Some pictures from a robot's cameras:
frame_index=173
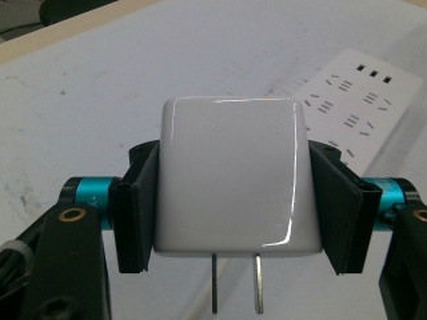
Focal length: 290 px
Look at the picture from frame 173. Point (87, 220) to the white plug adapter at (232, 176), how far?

approximately 46 mm

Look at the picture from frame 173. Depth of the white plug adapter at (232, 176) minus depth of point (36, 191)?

approximately -128 mm

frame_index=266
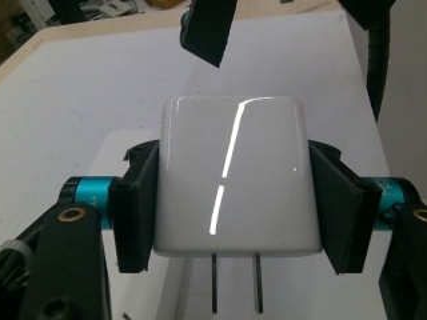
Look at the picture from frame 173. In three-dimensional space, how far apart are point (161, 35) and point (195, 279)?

approximately 319 mm

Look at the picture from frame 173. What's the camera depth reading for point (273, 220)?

approximately 90 mm

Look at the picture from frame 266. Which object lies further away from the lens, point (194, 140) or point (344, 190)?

point (194, 140)

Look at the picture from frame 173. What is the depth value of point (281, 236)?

approximately 89 mm

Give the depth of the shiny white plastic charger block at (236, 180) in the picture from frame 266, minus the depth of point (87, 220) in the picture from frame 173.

26 mm

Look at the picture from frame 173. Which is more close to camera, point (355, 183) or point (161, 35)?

point (355, 183)

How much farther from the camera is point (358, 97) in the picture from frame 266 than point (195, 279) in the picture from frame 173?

92 mm

